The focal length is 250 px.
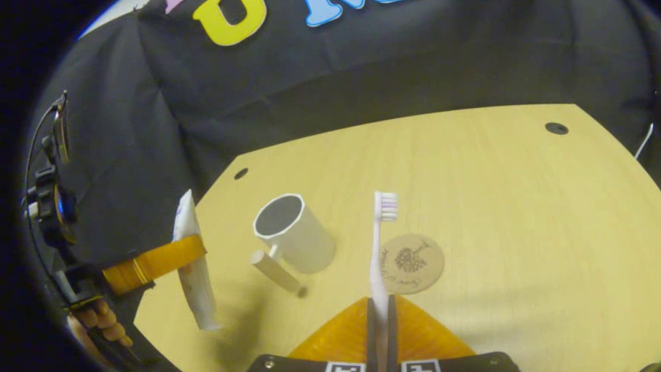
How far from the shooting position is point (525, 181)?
26.9 cm

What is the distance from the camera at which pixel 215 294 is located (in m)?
0.34

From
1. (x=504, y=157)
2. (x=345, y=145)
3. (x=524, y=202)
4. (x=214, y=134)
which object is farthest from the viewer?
(x=214, y=134)

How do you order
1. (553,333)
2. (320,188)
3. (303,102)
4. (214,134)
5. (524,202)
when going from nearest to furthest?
(553,333), (524,202), (320,188), (303,102), (214,134)

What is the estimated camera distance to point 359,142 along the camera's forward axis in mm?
584

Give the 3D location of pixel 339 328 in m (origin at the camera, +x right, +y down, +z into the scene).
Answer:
(0.001, 0.078, 0.099)

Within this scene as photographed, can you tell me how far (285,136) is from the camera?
0.86 m

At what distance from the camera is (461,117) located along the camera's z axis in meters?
0.50

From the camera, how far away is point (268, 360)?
67mm

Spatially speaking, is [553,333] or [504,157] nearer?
[553,333]

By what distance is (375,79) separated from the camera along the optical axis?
58.3 centimetres

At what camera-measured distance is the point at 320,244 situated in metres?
0.29

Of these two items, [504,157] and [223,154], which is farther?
[223,154]

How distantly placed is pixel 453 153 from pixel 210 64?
2.954 ft

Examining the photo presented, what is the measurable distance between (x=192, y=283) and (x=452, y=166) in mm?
415

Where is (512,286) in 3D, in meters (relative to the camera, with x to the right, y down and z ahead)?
(0.179, 0.116, 0.172)

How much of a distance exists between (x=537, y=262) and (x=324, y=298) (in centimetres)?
25.3

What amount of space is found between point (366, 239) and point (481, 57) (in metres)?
0.53

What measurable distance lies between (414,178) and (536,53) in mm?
474

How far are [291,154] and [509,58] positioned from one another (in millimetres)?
649

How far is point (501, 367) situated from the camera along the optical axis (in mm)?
43

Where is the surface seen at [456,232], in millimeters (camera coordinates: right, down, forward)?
(153, 65, 260)
